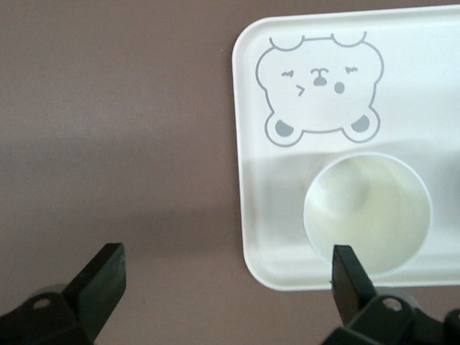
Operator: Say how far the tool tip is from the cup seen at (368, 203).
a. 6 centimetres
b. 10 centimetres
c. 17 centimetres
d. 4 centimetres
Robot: c
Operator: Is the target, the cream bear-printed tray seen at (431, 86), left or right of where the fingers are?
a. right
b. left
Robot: a
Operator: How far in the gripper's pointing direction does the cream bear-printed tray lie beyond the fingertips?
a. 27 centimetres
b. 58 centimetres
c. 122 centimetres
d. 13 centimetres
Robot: d
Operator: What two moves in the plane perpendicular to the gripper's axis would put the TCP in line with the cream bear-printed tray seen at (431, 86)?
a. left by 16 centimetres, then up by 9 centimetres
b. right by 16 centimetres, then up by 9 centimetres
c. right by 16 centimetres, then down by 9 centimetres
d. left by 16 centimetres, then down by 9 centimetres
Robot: b
